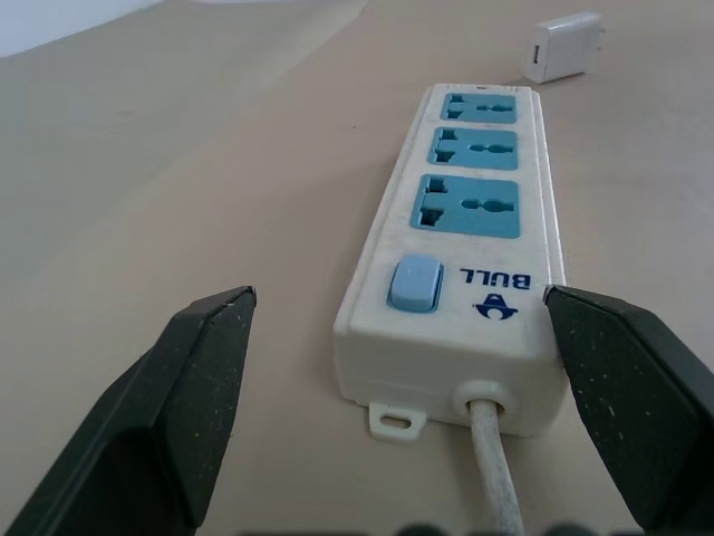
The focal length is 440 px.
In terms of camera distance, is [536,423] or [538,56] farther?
[538,56]

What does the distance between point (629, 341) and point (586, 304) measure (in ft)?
0.046

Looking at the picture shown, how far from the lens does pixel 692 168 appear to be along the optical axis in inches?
8.17

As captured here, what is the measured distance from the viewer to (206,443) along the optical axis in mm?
72

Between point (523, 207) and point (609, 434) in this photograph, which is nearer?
point (609, 434)

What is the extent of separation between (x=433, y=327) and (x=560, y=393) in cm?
3.2

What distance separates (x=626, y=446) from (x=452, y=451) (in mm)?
50

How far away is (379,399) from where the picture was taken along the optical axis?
0.389 feet

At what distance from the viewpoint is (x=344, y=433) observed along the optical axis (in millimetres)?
120

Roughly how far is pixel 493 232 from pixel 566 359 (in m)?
0.047

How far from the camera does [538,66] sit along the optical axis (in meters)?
0.284

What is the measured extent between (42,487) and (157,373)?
0.73 inches

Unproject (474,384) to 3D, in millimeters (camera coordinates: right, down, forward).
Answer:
(27, 27, 103)

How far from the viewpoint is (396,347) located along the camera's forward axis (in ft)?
0.344

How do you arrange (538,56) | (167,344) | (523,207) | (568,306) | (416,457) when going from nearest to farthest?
(167,344), (568,306), (416,457), (523,207), (538,56)

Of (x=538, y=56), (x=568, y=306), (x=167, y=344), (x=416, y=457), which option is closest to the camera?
(x=167, y=344)

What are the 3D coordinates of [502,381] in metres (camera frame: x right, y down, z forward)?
(0.033, 0.026, 0.101)

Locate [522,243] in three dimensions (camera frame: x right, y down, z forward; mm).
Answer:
(46, -7, 122)

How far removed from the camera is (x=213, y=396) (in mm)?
74

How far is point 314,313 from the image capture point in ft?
0.515

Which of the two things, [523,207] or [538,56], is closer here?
[523,207]

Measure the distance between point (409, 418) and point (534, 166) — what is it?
9.5cm

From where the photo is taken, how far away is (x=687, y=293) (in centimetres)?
14.9
